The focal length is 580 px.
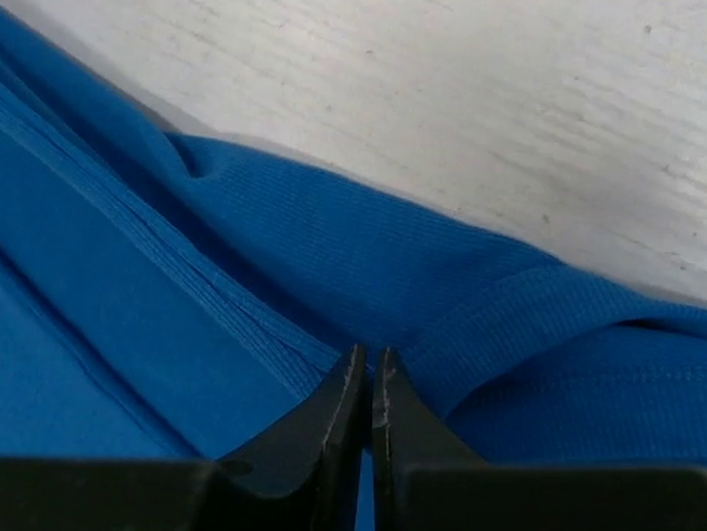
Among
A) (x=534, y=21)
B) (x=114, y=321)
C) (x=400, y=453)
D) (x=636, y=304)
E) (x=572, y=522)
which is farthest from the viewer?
(x=114, y=321)

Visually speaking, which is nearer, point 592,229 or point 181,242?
point 592,229

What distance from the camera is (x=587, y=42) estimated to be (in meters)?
0.154

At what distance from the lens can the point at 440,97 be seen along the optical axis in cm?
17.2

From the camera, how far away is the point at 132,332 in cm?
22.1

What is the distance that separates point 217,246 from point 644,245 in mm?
131

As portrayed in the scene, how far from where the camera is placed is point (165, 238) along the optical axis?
0.199 metres

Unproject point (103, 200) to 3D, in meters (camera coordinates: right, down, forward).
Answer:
(-0.085, -0.022, 0.205)

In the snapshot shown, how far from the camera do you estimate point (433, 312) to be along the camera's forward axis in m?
0.168

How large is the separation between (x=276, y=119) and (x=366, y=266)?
59 millimetres

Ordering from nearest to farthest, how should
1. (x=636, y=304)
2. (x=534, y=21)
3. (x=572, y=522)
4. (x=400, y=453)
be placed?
(x=572, y=522) → (x=400, y=453) → (x=636, y=304) → (x=534, y=21)

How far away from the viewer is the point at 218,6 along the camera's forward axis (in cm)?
19.9

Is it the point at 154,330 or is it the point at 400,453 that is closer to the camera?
the point at 400,453

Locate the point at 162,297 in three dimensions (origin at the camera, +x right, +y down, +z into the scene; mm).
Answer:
(-68, 12, 211)

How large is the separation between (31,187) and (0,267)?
0.039 m

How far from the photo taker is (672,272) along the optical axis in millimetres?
151

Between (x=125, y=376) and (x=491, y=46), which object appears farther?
(x=125, y=376)

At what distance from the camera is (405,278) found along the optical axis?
0.171 metres

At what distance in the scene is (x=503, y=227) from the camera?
169mm

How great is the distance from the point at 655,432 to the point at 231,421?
0.136 m

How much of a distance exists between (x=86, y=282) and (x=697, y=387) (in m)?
0.209

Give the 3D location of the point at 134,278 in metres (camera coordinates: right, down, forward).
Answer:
(-0.079, 0.005, 0.216)

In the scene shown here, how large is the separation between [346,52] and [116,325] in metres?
0.131
